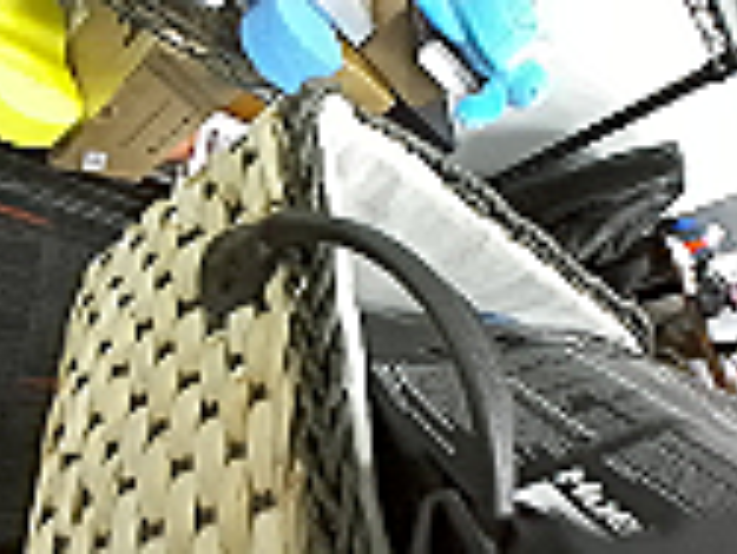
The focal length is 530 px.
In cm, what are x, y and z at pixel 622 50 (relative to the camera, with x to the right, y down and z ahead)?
(55.9, -50.1, 117.3)

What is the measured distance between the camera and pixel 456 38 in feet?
2.000

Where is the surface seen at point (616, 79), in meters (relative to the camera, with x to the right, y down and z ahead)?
(0.572, -0.456, 1.227)

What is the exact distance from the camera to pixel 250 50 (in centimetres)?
59.6

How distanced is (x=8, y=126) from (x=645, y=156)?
1060 mm

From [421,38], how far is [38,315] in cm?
74.8

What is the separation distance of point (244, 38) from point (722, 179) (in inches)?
60.86

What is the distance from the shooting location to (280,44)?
58.1 cm

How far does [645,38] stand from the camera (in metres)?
1.153

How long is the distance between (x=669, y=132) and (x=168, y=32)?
1272 mm

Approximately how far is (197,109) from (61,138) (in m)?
0.192

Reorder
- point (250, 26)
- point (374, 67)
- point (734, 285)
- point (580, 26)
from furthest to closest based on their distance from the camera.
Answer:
point (734, 285)
point (580, 26)
point (374, 67)
point (250, 26)

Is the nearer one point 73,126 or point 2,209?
point 73,126

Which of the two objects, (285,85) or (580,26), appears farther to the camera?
(580,26)

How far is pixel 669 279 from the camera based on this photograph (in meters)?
2.125

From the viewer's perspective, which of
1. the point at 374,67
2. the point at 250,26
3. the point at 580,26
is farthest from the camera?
the point at 580,26

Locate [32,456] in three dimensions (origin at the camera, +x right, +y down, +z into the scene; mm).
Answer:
(-514, 275, 798)

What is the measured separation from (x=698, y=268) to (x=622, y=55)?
3.535 feet

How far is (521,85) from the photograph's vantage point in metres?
0.668

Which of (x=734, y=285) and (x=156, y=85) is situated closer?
(x=156, y=85)

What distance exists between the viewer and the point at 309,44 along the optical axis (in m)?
0.589

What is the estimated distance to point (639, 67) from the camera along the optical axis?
3.944 ft

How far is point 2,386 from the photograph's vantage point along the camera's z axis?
809 mm
